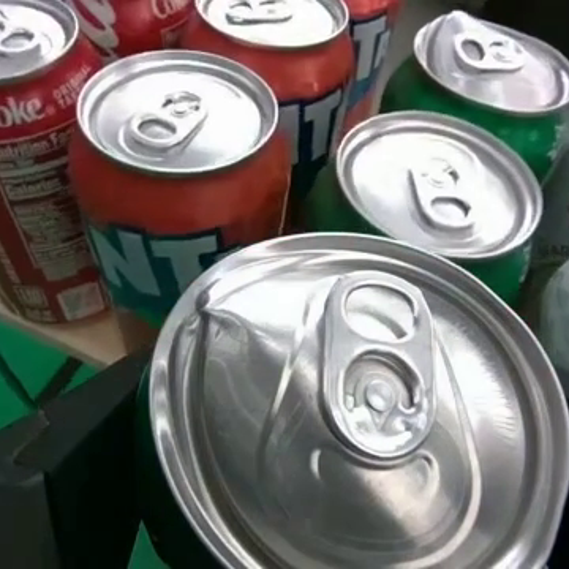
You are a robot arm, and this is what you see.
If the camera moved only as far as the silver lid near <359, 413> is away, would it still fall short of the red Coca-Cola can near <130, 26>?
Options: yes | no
yes
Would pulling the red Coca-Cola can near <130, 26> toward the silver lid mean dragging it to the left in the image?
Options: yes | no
no
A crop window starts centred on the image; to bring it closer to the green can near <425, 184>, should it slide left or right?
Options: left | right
right
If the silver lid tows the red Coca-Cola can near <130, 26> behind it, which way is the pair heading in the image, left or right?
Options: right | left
right
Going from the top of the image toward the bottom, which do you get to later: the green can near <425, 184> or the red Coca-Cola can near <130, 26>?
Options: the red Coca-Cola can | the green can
the green can
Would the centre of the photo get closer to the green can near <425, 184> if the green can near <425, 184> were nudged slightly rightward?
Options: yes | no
no
